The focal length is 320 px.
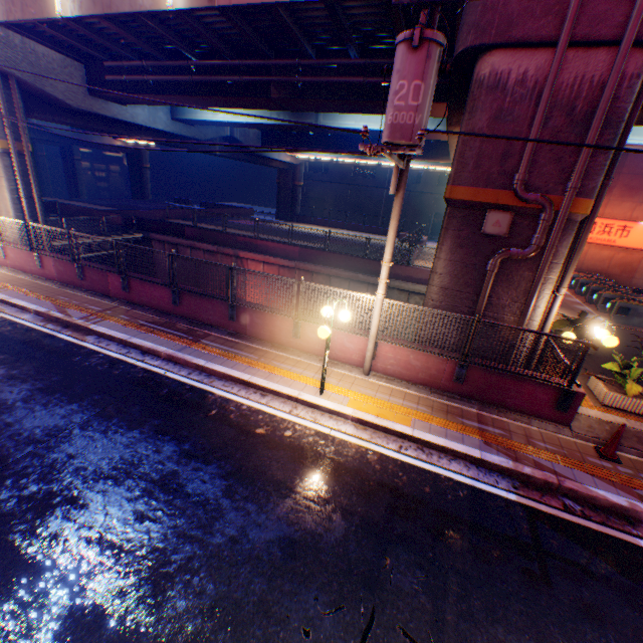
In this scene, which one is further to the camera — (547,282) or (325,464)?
(547,282)

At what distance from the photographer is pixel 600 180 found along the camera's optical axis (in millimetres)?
7312

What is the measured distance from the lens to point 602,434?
295 inches

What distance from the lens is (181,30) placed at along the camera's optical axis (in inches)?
468

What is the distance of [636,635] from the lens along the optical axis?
164 inches

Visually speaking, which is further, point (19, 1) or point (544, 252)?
point (19, 1)

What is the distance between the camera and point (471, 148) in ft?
25.8

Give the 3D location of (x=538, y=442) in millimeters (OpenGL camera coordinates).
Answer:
(4809, -2689, -7141)

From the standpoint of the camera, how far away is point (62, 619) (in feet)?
12.1

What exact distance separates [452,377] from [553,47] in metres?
7.55

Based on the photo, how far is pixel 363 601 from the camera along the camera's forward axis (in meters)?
4.18

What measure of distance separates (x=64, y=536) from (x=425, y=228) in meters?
49.8

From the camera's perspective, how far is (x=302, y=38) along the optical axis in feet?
36.4

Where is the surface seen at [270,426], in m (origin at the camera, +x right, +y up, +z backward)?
(-1.10, -2.28, -6.99)

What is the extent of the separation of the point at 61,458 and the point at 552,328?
14.6 metres

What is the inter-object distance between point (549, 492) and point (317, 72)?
14882mm

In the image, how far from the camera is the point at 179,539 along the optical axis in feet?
15.2

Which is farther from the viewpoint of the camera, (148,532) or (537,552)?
(537,552)

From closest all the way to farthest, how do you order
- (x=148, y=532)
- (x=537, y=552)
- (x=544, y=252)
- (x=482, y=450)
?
1. (x=148, y=532)
2. (x=537, y=552)
3. (x=482, y=450)
4. (x=544, y=252)

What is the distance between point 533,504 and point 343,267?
615 inches

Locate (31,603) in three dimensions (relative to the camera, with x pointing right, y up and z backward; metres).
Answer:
(-3.42, -3.32, -3.79)

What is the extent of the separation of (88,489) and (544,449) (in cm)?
874

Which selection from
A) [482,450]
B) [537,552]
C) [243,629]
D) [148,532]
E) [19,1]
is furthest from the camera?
[19,1]
